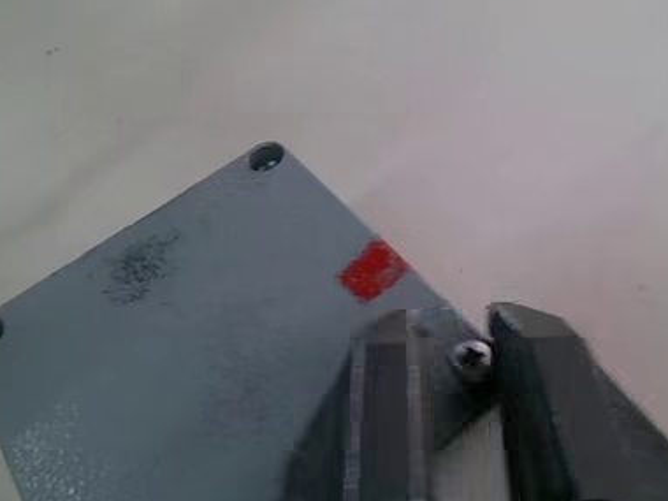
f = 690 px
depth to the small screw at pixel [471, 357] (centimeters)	10
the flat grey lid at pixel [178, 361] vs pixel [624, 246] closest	flat grey lid at pixel [178, 361]
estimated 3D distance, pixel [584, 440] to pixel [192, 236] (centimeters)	9
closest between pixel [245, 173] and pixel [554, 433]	pixel [554, 433]
